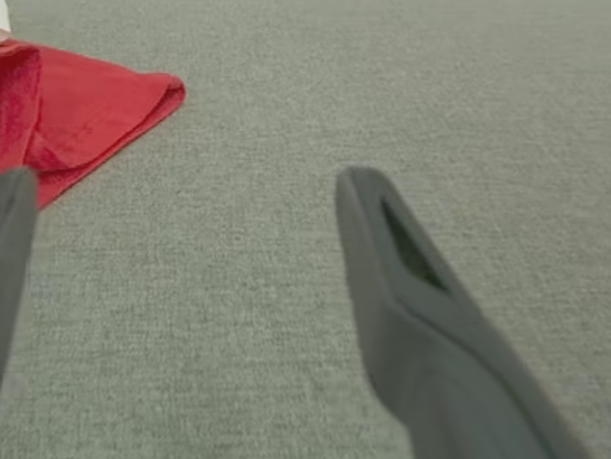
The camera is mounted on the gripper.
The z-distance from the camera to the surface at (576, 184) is 0.27 m.
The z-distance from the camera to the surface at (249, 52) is 0.32 m.
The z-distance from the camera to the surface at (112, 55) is 0.31 m.
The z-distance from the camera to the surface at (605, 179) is 0.28 m.
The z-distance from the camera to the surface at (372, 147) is 0.27 m.
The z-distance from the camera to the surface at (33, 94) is 0.24 m.
